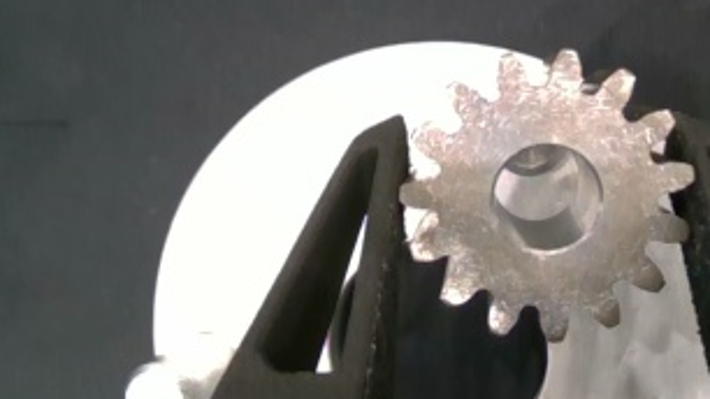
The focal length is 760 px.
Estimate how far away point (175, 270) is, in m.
0.179
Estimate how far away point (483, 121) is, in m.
0.104
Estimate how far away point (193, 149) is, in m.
0.183
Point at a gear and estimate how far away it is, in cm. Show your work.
Position in the image: (551, 242)
Edges: (533, 304), (563, 51)
Size in the image = √((563 - 533)² + (304 - 51)²) = 255 px
Real size ≈ 3.6 cm
Depth = focal length × real size / size in the image = 760 × 3.6 / 255 = 10.7 cm
